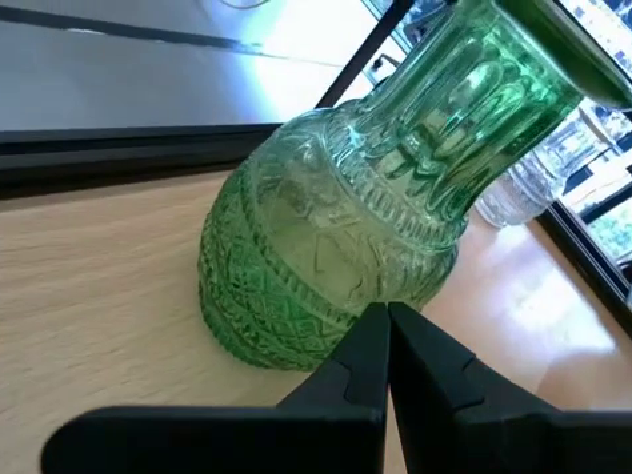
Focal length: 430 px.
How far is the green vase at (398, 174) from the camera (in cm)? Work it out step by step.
Actual size ~ 13.0 cm
Edges: (218, 337), (565, 24)
Apparent size = sqrt((565 - 218)**2 + (337 - 24)**2) = 467 px
Depth = focal length * actual size / apparent size = 430 * 13.0 / 467 = 12.0 cm
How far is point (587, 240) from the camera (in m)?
0.570
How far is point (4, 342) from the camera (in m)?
0.120
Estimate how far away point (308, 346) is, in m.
0.123
